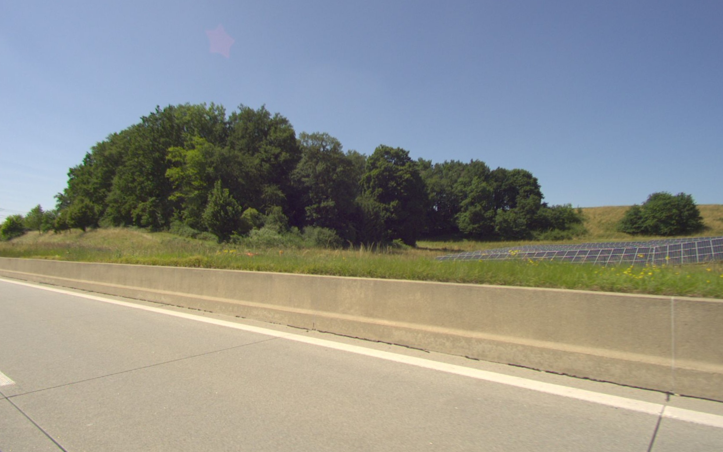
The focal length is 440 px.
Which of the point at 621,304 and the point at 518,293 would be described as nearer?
the point at 621,304

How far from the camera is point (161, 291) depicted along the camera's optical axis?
10.9 m

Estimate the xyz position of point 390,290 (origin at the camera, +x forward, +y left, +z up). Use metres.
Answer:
(6.62, -0.43, -0.95)

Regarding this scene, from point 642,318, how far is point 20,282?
2116cm

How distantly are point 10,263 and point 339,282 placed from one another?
21.5 m

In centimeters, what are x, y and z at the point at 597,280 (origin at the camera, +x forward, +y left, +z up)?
(530, -277, -63)

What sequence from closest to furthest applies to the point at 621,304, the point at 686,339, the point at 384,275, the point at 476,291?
the point at 686,339 → the point at 621,304 → the point at 476,291 → the point at 384,275

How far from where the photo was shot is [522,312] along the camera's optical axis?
540 cm

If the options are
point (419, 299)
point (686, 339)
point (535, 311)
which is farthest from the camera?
point (419, 299)

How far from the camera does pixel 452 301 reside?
5954 millimetres

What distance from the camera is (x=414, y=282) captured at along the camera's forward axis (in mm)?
6379

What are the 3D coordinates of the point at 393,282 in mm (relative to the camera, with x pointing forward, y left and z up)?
(6619, -475, -834)

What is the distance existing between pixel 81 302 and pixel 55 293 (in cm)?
297

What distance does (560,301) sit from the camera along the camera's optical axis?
5182 mm

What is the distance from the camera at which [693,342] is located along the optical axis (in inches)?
173

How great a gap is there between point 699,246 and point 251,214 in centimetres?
6285

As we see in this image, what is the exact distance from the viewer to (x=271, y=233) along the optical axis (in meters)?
76.6

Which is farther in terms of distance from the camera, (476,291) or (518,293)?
(476,291)

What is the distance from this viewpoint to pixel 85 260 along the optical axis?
50.1 ft

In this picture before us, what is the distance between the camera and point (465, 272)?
627 centimetres

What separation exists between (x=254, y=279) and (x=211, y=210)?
70771mm

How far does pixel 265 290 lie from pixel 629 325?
234 inches

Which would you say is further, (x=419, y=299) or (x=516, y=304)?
(x=419, y=299)
